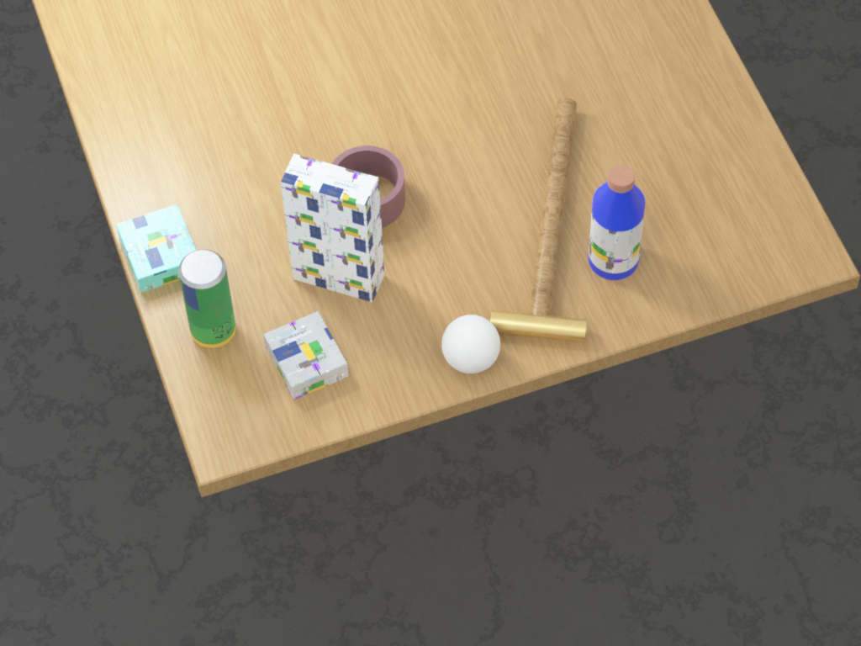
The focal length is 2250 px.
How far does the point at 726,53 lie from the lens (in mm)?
2818

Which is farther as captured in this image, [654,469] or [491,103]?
[654,469]

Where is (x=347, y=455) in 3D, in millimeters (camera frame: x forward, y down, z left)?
(3439, 202, 127)

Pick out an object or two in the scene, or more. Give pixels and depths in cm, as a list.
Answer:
- bottle (616, 225): 254.6 cm
- can (207, 298): 250.5 cm

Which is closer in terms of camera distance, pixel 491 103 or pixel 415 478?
pixel 491 103

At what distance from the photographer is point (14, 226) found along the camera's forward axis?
367.5cm

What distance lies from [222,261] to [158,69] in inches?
16.38

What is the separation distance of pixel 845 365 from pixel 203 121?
1224mm

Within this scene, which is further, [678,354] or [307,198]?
[678,354]

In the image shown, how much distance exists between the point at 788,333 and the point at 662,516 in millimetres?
386

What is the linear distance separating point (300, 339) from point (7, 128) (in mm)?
1382

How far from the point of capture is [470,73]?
2.808m

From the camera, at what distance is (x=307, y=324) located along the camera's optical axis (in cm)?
258.0

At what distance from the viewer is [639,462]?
3424 mm

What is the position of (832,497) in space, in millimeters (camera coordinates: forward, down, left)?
(3387, 263, -606)

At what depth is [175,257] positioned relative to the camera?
103.64 inches

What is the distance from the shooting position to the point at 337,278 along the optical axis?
261.2cm

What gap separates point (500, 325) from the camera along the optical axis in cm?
258.5
